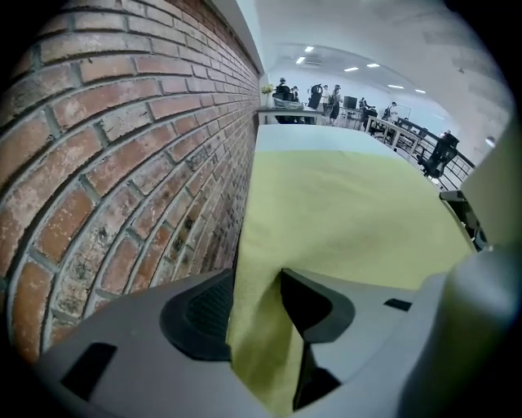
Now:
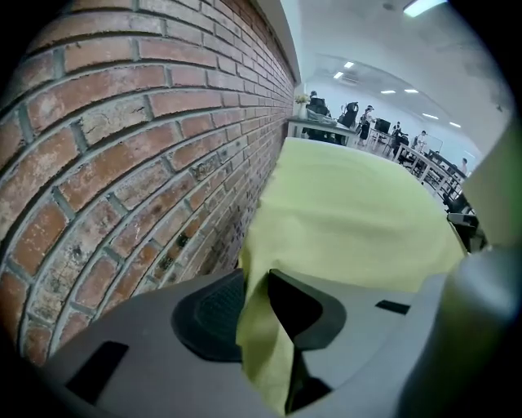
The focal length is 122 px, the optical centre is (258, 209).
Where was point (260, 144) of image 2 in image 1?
[236, 137]
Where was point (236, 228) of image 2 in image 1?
[229, 214]
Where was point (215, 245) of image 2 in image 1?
[215, 230]
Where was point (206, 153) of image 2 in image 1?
[196, 147]
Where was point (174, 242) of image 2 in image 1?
[183, 224]
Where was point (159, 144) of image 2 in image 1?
[161, 141]
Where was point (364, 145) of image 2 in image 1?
[334, 124]
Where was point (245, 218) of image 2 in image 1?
[235, 205]
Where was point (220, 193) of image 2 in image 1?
[211, 181]
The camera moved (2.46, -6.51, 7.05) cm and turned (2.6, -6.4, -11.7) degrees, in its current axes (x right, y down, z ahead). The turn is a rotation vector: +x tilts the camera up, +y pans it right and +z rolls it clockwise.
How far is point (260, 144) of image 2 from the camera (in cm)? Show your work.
Same point in image 1: (236, 137)
Lens distortion: too large to triangulate
Depth by eye ≈ 72.9 cm
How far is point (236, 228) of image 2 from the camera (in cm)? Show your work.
Same point in image 1: (229, 214)
Lens distortion: small
With the camera's turn undone = (229, 214) rotated by (-2.6, 6.4, 11.7) degrees = (242, 215)
Disparity in y = 215 − 228 = -13 px
Pixels from centre = 215 − 209 = 6 px
Depth = (focal length × move down − pixels from centre × move ahead) / disparity = (122 × (-6.51) − 6 × 7.05) / (-13) = (-794.22 − 42.3) / (-13) = -836.52 / (-13) = 64.3 cm
